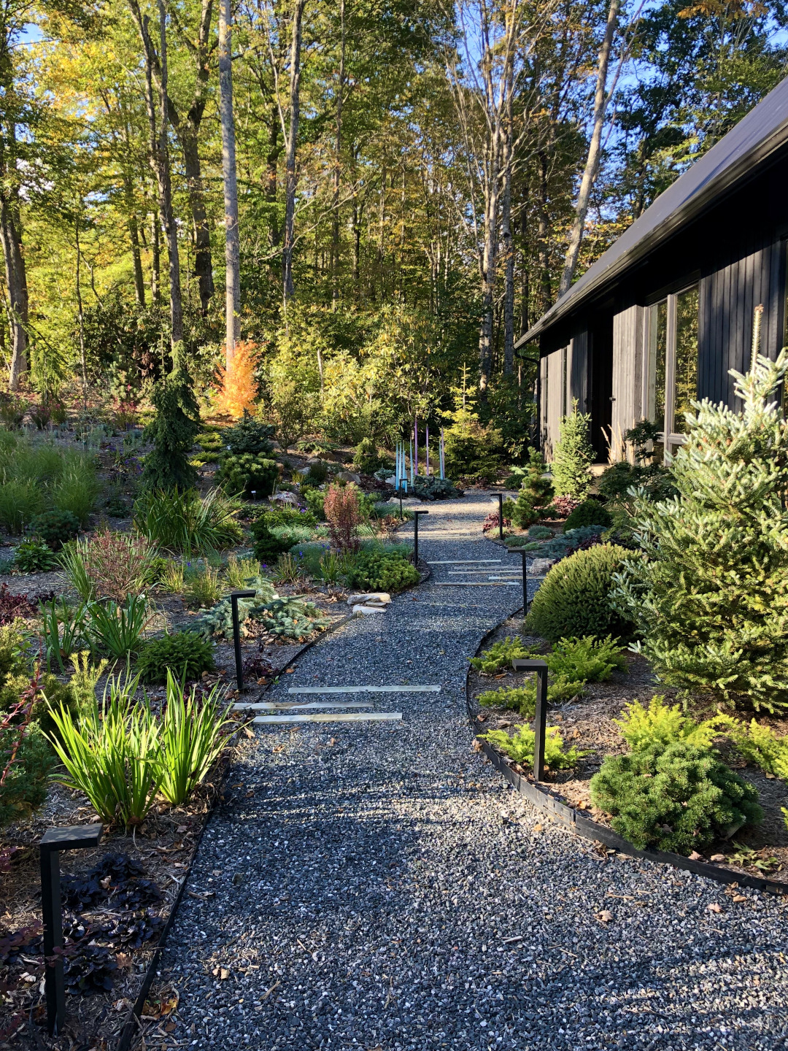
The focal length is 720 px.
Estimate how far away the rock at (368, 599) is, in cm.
641.8
